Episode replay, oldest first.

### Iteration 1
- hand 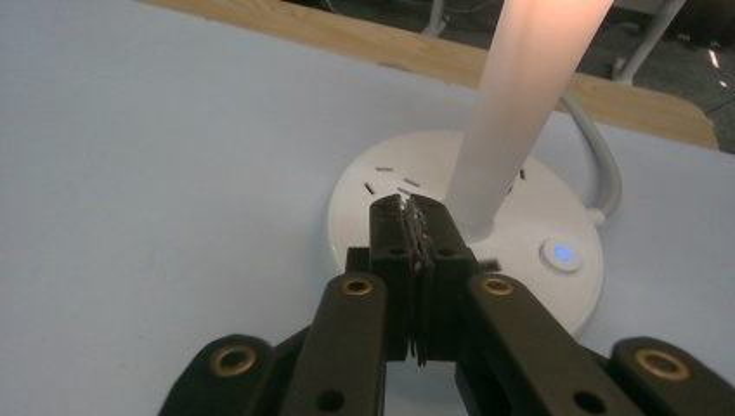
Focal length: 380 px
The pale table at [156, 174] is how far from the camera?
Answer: Roughly 20.5 cm.
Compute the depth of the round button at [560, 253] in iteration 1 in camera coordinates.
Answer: Roughly 15.3 cm.

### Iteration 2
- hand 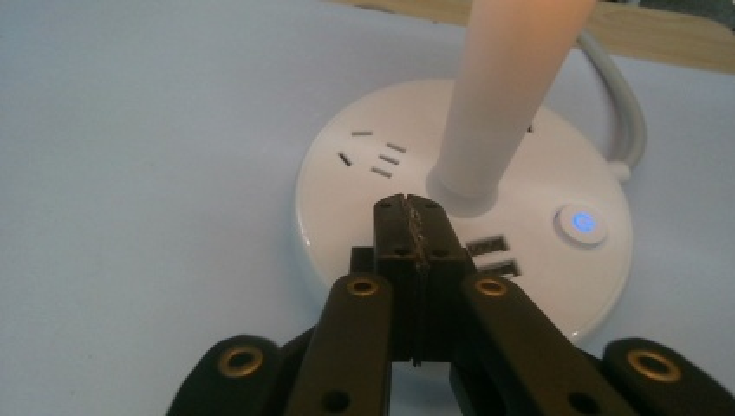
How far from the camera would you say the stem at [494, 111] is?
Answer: Roughly 7.9 cm.
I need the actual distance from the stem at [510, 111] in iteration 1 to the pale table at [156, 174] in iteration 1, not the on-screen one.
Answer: Roughly 18.4 cm.
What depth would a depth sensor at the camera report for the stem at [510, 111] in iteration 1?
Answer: Roughly 10.8 cm.
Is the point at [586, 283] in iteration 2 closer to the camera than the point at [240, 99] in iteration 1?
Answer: Yes.
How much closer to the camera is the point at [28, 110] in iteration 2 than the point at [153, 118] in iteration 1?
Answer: 4.1 cm.
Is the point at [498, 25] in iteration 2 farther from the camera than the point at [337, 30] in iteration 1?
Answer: No.
